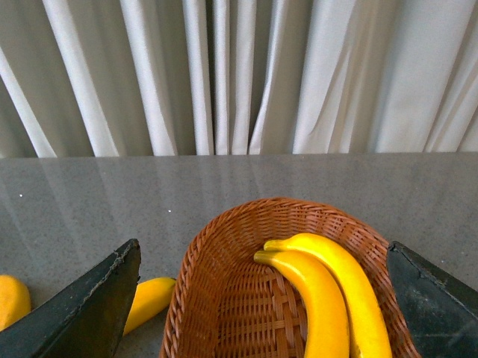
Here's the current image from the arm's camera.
Q1. With the gripper not moving, is it right or left that the banana at pixel <327, 324> must go in the image to align with it?
A1. left

Q2. I need the banana at pixel <327, 324> at the wicker basket at pixel <234, 309>. Do I move it left or right in the picture?
A2. left

Q3. If the gripper moves 200mm straight forward, do its fingertips overshoot the position level with the banana at pixel <327, 324>? Reply YES or NO.
A3. YES

Q4. Does the gripper undershoot the wicker basket at pixel <234, 309> with its fingertips when it advances 60mm in its pointing direction? Reply YES or NO.
A4. YES

